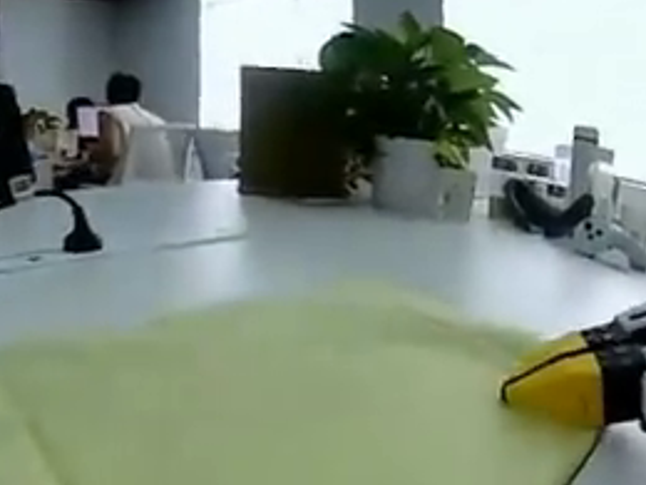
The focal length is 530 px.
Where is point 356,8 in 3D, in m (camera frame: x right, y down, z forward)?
(0.293, -1.434, 3.027)

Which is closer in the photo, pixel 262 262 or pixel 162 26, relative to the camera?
pixel 262 262

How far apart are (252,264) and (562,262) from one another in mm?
428

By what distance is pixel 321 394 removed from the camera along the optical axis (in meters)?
0.216

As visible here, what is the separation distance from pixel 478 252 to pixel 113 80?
2.710m

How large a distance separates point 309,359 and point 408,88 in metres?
0.740

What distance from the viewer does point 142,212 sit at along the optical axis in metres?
0.711

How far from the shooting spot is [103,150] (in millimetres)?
2659

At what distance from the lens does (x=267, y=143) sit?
0.994 m

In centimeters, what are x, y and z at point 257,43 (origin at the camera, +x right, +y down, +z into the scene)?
(-41.5, -152.6, 380.2)

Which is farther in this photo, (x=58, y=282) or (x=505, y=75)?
(x=505, y=75)

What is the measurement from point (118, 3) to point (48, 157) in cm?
333.9

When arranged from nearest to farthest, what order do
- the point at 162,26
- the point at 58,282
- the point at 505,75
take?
the point at 58,282 < the point at 505,75 < the point at 162,26

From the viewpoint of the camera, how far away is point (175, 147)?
275.6cm

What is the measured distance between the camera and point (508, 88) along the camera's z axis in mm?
2480

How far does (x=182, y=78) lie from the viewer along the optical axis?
446.1 cm

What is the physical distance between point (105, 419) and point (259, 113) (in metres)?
0.870

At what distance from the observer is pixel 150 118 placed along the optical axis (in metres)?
2.748

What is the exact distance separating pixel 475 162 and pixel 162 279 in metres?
0.759

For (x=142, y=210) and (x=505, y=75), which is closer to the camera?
(x=142, y=210)

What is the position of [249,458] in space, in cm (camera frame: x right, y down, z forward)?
(-2.2, 7.1, 16.2)

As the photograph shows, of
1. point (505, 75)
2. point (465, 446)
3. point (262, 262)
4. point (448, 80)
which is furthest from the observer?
point (505, 75)

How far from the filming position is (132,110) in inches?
106.16
